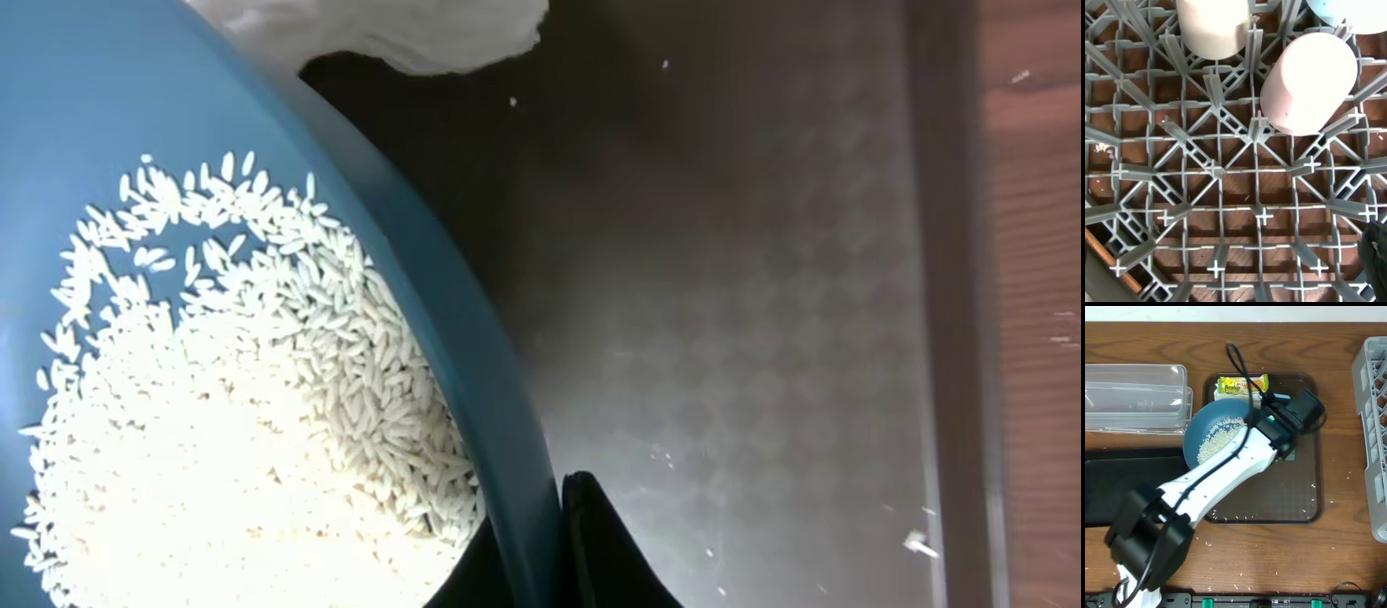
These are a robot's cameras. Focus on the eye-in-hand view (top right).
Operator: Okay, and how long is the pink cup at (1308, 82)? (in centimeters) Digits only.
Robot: 9.4
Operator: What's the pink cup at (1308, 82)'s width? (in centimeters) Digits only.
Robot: 5.9
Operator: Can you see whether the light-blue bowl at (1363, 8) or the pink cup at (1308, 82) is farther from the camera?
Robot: light-blue bowl
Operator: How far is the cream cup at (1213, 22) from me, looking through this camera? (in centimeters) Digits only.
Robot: 24.4
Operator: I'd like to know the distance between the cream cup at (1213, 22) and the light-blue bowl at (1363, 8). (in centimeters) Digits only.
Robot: 13.2
